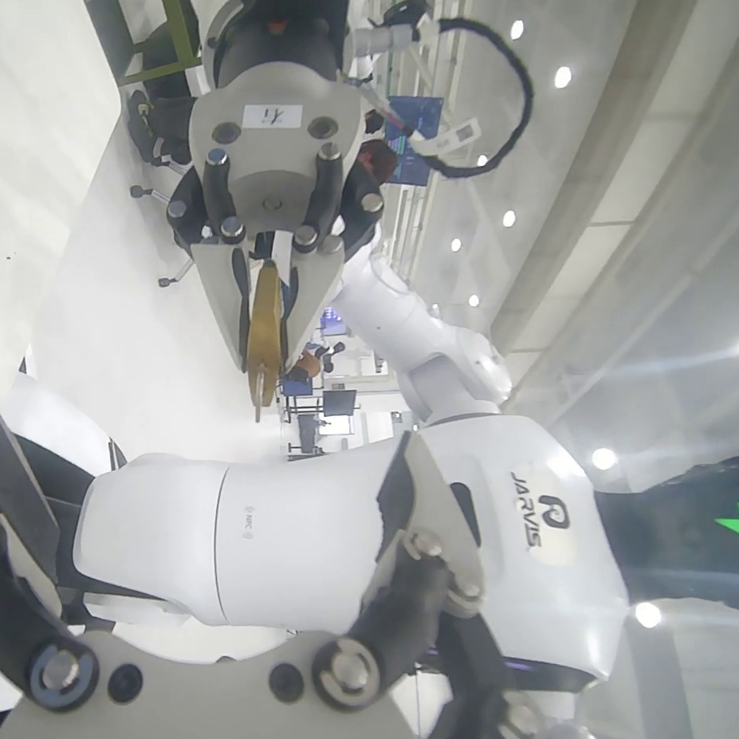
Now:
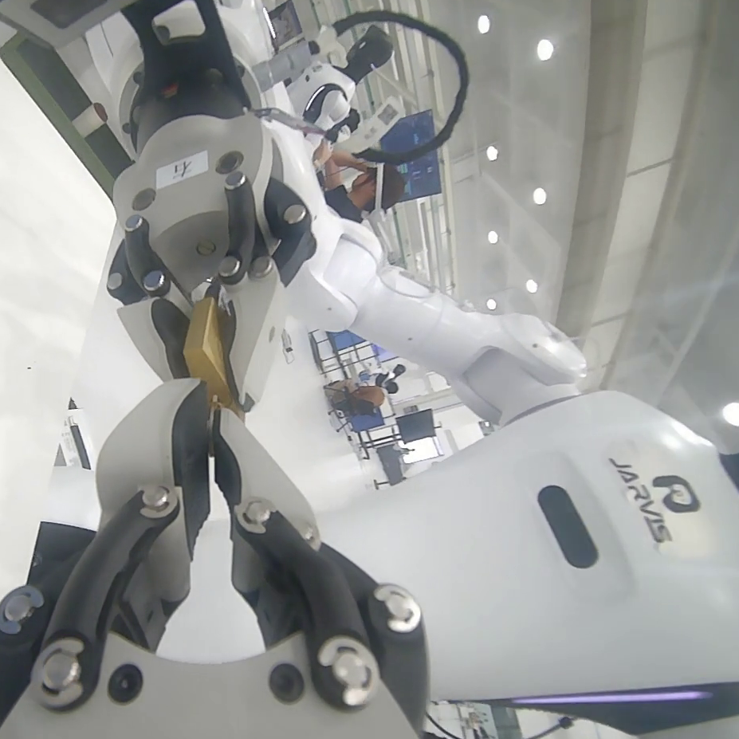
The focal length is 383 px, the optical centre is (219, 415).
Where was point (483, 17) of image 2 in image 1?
[519, 22]
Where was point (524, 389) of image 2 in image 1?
[456, 397]
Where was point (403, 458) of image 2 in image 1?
[319, 429]
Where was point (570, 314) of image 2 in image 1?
[497, 336]
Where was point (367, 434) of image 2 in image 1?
[293, 400]
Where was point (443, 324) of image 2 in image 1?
[410, 322]
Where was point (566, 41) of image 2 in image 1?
[584, 75]
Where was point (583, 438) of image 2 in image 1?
[494, 450]
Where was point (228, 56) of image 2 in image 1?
[342, 13]
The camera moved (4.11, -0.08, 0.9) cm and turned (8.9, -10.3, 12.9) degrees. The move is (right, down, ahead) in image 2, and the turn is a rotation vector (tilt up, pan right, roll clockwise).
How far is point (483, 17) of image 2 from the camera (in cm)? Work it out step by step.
Match in image 1: (519, 22)
Lens distortion: too large to triangulate
Estimated depth: about 340.6 cm
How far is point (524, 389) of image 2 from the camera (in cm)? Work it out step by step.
Match in image 1: (456, 397)
Lens distortion: too large to triangulate
Estimated depth: about 44.0 cm
